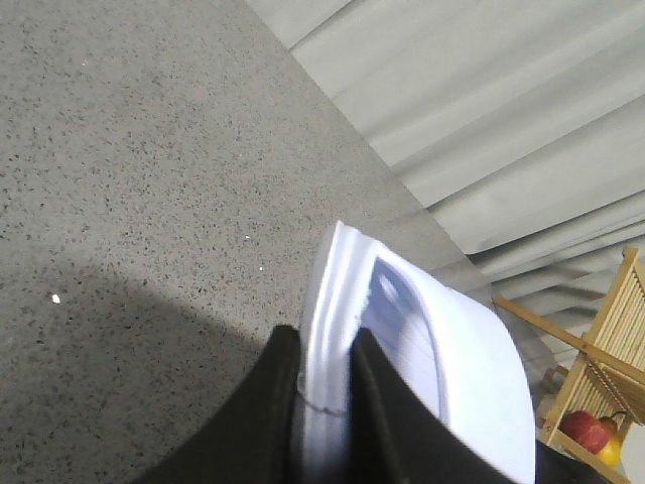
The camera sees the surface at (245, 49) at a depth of 515 mm.
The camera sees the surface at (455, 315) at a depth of 136 mm.
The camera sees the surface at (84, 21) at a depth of 334 mm.
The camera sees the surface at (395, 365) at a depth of 150 mm.
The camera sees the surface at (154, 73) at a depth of 376 mm.
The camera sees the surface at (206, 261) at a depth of 345 mm.
